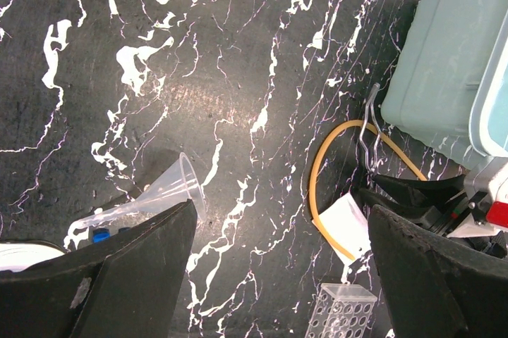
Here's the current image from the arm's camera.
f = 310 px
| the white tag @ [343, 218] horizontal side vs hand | right |
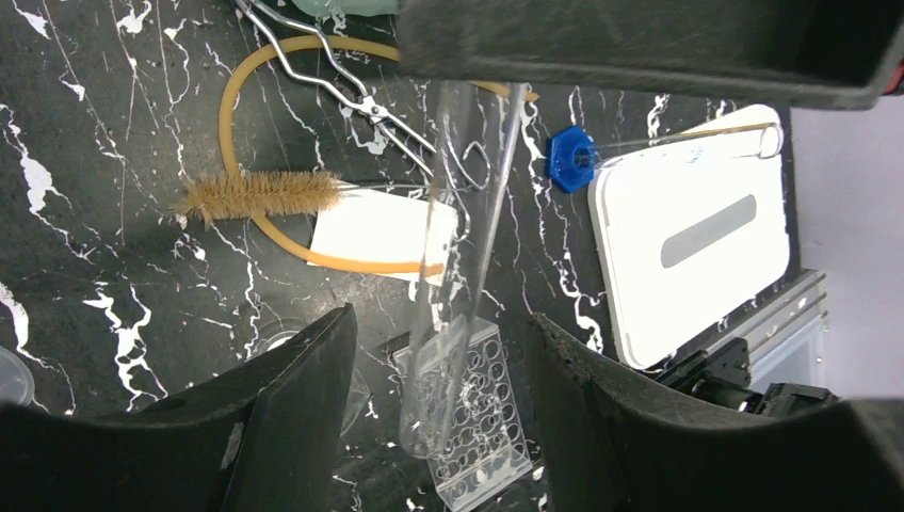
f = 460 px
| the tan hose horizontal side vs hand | left |
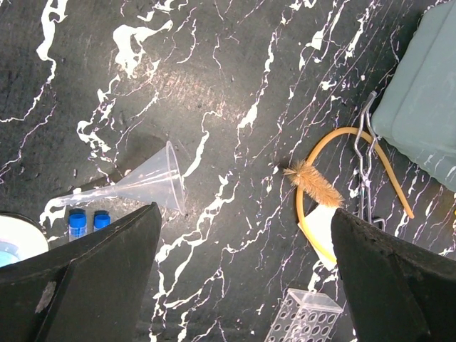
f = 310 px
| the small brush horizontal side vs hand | right |
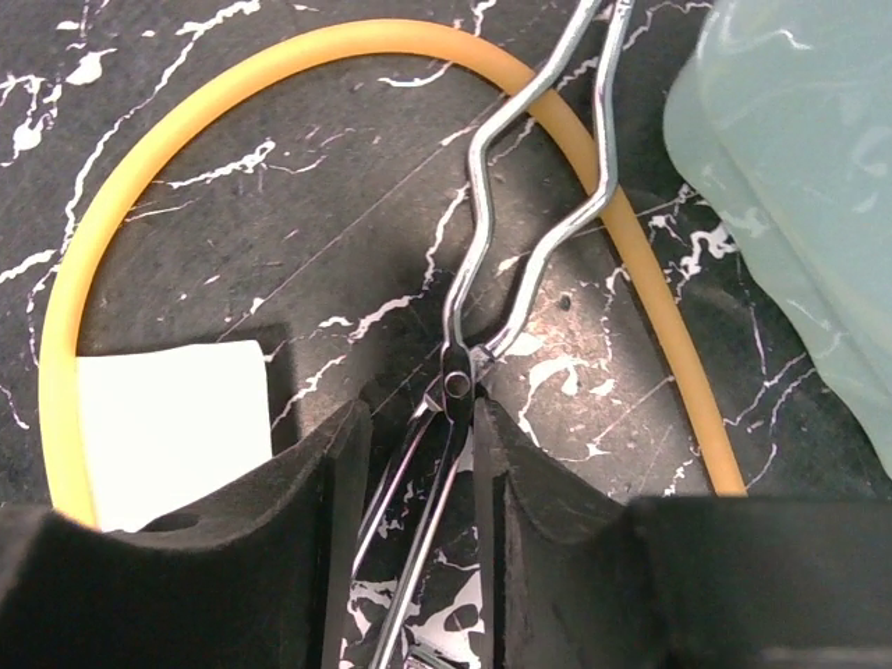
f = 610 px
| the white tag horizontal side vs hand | left |
